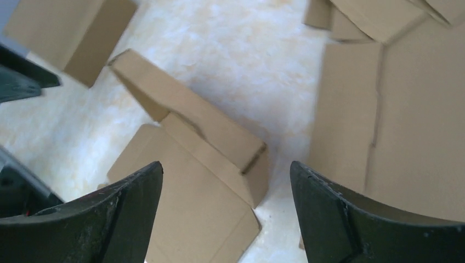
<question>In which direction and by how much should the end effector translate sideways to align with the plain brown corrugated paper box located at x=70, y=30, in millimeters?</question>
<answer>left 287</answer>
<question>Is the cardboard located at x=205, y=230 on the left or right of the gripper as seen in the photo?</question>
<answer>left</answer>
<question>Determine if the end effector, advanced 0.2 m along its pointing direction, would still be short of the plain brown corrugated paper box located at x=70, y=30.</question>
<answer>Yes.</answer>
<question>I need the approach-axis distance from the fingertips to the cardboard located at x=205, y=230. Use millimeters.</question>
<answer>25</answer>
